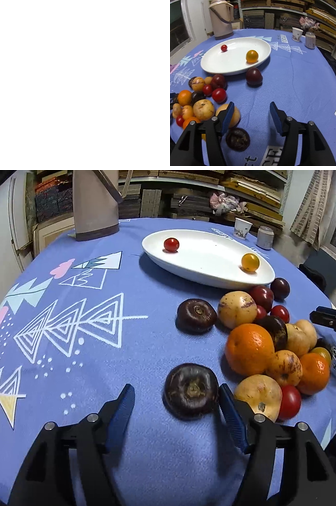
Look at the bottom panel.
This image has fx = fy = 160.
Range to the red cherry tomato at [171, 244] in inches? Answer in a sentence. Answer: In this image, the depth of the red cherry tomato at [171, 244] is roughly 10.6 in.
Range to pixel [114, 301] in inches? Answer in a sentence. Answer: In this image, the depth of pixel [114, 301] is roughly 7.6 in.
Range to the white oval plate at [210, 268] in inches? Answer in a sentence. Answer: In this image, the depth of the white oval plate at [210, 268] is roughly 10.1 in.
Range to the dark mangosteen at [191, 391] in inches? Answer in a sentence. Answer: In this image, the depth of the dark mangosteen at [191, 391] is roughly 4.2 in.
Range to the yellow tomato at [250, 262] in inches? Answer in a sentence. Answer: In this image, the depth of the yellow tomato at [250, 262] is roughly 9.9 in.
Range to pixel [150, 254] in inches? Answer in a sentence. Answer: In this image, the depth of pixel [150, 254] is roughly 8.3 in.
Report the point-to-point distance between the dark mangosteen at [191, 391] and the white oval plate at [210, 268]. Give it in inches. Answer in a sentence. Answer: The direct distance between the dark mangosteen at [191, 391] and the white oval plate at [210, 268] works out to 9.0 in.
